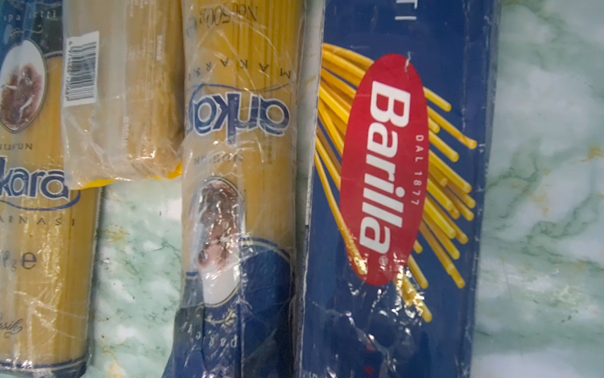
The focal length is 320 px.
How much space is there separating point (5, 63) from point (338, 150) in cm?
23.4

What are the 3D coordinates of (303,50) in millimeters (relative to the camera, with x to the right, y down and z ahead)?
(2, -72, 188)

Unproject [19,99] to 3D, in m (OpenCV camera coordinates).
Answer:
(-0.175, -0.051, 0.221)

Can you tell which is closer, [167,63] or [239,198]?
[239,198]

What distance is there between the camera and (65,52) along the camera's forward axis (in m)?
0.207

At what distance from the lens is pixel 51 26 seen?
0.225 meters

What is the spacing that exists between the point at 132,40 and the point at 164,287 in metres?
0.133

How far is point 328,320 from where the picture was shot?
124 millimetres

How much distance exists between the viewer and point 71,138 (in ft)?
0.648

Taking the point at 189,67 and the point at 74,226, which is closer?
the point at 189,67

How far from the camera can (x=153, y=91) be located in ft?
0.589

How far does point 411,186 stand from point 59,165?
214 millimetres

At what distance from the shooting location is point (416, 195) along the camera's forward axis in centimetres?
11.9

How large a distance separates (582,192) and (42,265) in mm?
290

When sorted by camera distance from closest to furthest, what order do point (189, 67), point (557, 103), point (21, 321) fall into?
point (557, 103) < point (189, 67) < point (21, 321)

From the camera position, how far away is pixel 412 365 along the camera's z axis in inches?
4.34

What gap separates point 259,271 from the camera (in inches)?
5.86

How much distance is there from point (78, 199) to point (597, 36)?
0.943 ft

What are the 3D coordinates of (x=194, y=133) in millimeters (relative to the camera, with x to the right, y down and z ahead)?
(-53, -25, 169)

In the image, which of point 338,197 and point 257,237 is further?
point 257,237

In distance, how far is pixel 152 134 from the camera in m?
0.178

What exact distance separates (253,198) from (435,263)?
8.5cm

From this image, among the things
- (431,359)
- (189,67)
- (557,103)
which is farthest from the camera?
(189,67)
